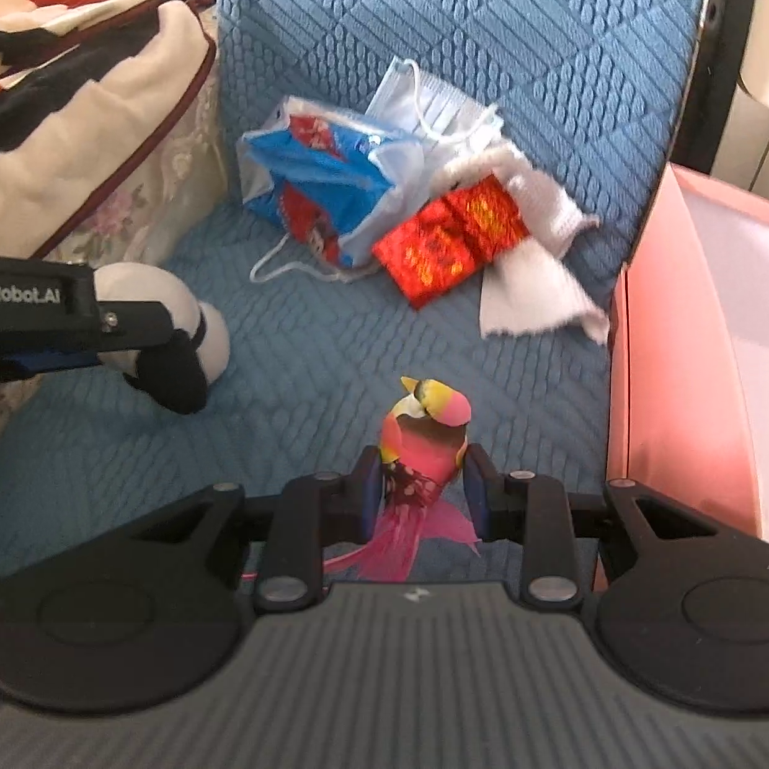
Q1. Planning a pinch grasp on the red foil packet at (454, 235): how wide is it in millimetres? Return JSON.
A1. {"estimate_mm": 54}

